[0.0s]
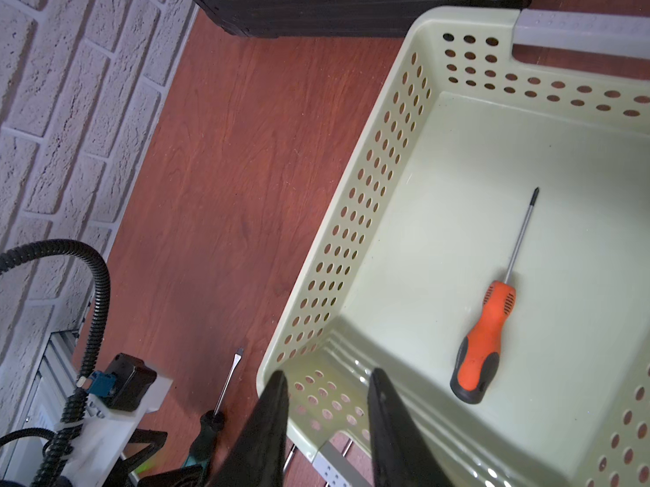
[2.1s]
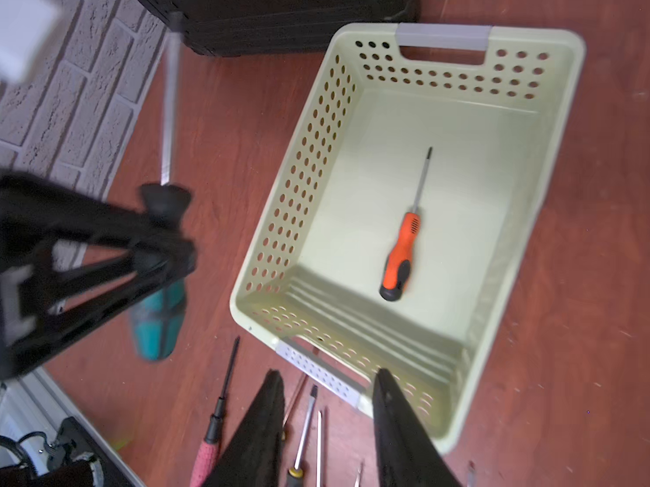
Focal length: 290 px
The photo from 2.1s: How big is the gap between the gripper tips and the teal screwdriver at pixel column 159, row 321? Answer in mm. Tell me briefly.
About 120 millimeters straight-line.

